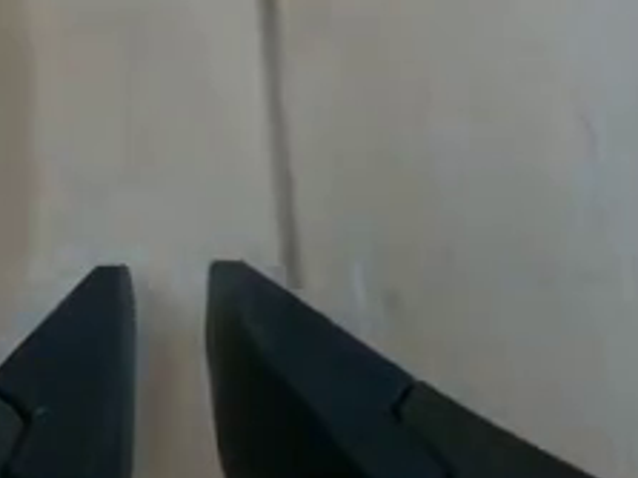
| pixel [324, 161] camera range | 125 millimeters |
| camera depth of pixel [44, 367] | 75 millimeters |
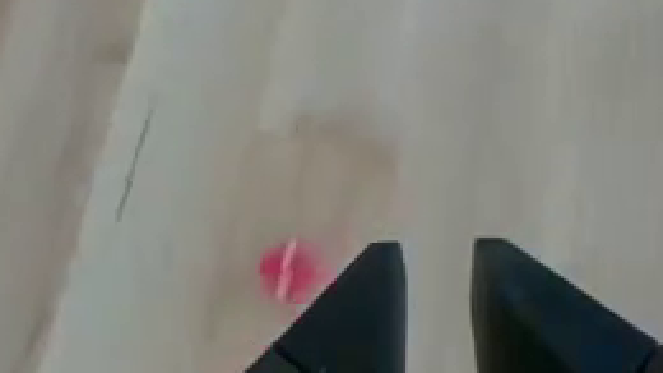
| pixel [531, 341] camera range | 79 millimeters |
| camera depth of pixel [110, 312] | 243 millimeters |
